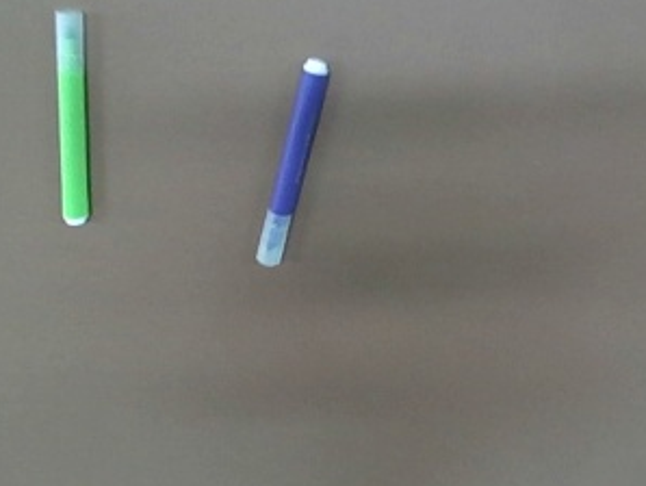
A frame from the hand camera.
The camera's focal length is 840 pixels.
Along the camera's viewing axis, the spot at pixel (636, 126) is 47.6 centimeters out.
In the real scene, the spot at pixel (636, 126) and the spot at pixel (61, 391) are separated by 41.9 centimeters, point to point.
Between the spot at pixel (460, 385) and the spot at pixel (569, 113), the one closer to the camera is the spot at pixel (569, 113).
